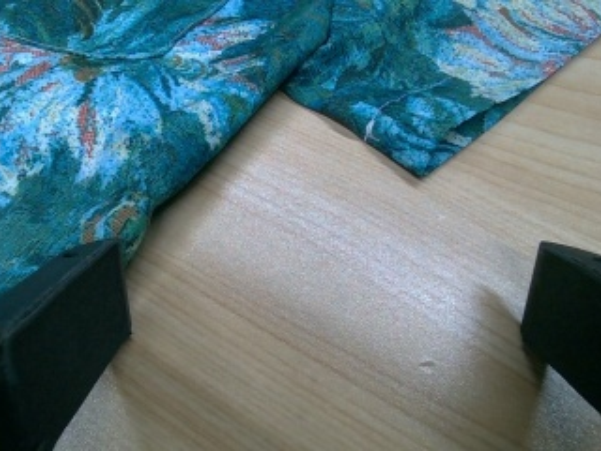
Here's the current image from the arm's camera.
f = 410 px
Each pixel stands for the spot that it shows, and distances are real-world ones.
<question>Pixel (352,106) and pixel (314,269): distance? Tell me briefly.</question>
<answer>approx 5.1 centimeters</answer>
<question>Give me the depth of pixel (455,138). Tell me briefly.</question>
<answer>Estimated at 11.9 centimeters.</answer>
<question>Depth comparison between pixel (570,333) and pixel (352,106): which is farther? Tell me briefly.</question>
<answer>Pixel (352,106) is deeper.</answer>
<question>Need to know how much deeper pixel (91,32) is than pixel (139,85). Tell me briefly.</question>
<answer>Estimated 2.1 centimeters.</answer>
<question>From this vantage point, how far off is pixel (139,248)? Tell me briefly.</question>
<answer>It's about 10.5 centimeters away.</answer>
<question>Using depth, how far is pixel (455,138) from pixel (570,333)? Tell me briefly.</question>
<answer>About 6.4 centimeters.</answer>
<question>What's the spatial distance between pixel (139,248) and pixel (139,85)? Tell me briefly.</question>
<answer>Straight line: 4.7 centimeters.</answer>
